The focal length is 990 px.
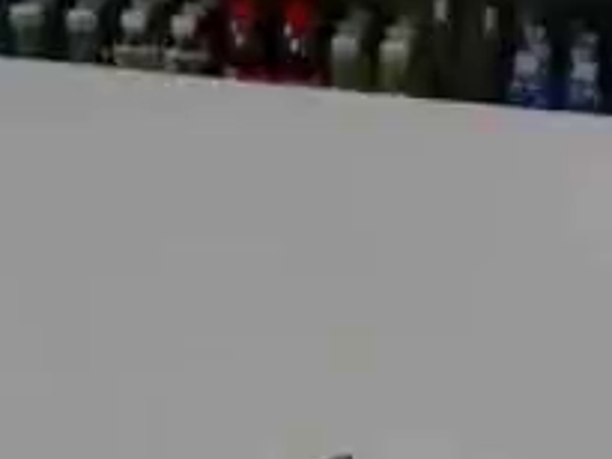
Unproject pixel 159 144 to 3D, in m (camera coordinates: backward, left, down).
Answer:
(-0.544, 0.072, -0.043)

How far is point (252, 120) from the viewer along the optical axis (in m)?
0.58

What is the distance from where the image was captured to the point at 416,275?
430 mm

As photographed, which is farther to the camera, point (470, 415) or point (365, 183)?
point (365, 183)

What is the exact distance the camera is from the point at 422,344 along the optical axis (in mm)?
384

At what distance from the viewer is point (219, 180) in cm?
51.0

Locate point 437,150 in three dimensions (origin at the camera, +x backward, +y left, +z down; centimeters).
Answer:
(-54.7, -7.3, -4.4)

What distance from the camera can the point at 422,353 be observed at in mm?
379

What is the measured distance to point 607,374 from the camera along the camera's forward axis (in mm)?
365

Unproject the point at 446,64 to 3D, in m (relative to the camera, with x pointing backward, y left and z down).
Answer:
(-1.322, -0.189, -0.220)

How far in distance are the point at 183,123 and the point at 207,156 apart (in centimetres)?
4.3

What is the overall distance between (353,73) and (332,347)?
1059 millimetres

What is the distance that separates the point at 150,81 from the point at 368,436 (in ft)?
1.15

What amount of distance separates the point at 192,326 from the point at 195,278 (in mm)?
36

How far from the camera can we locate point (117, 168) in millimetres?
521

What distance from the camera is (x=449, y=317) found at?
15.78 inches

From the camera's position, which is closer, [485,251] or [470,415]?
[470,415]

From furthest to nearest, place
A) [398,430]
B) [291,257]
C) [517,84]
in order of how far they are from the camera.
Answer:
[517,84] > [291,257] > [398,430]

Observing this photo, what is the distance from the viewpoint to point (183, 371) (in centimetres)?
37.1

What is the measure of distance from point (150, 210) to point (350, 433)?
0.18 metres

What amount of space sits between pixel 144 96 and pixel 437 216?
20.8 centimetres

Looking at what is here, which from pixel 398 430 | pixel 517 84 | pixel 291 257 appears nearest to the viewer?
pixel 398 430
